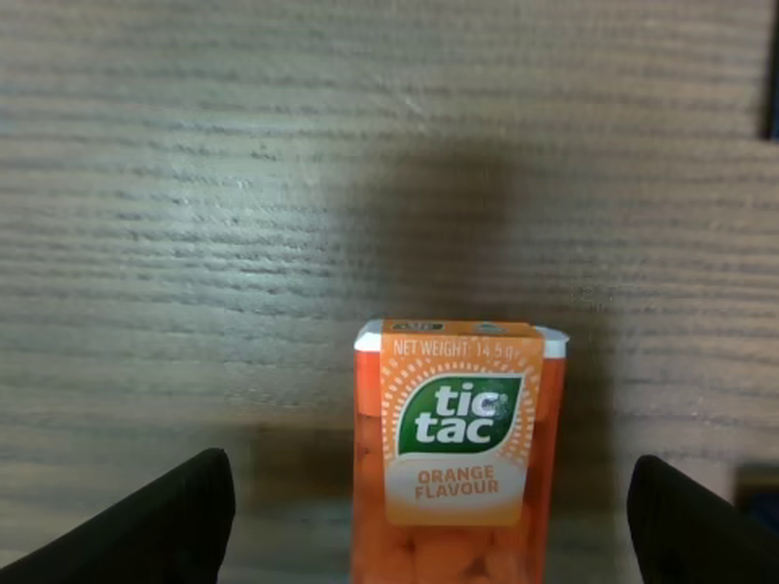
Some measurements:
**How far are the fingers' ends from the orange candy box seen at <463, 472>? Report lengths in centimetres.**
1.4

